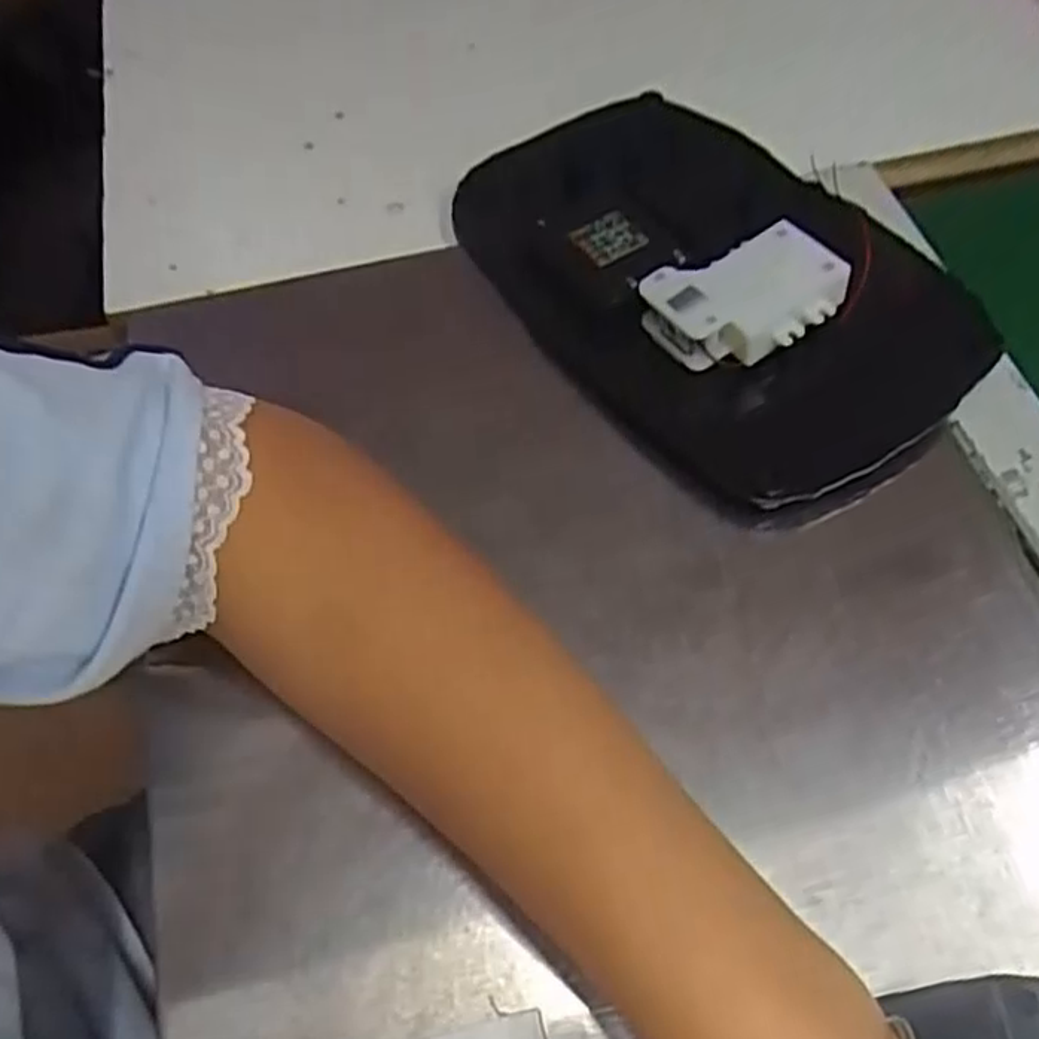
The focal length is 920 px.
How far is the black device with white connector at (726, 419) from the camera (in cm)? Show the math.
Edges: (508, 147), (903, 469)
True size ~ 20.5 cm
Size in pixels = sqrt((903 - 508)**2 + (469 - 147)**2) = 510 px
Distance = focal length * true size / size in pixels = 920 * 20.5 / 510 = 37.0 cm
